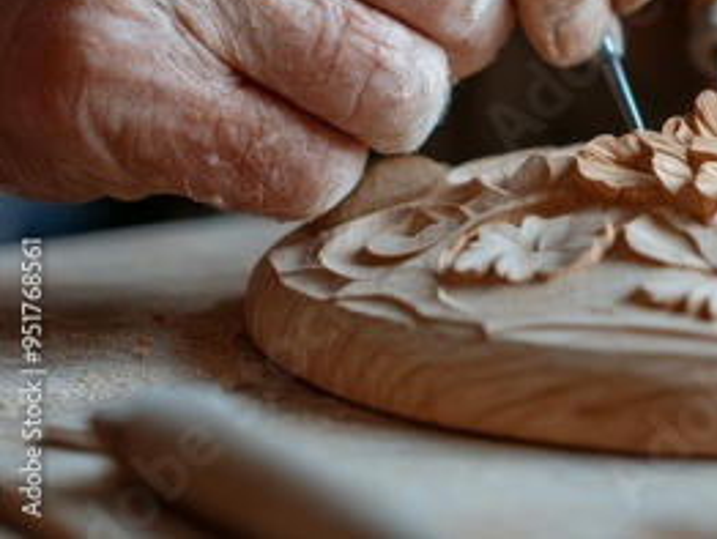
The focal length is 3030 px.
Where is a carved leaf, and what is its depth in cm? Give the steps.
Location: (537, 247)
Edge pixels: (452, 261), (614, 233)
Size in the image = sqrt((614 - 452)^2 + (261 - 233)^2) = 164 px
True size ≈ 3.3 cm
Depth = focal length * true size / size in the image = 3030 * 3.3 / 164 = 61.0 cm
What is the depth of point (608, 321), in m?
0.57
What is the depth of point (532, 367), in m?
0.57
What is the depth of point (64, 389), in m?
0.61
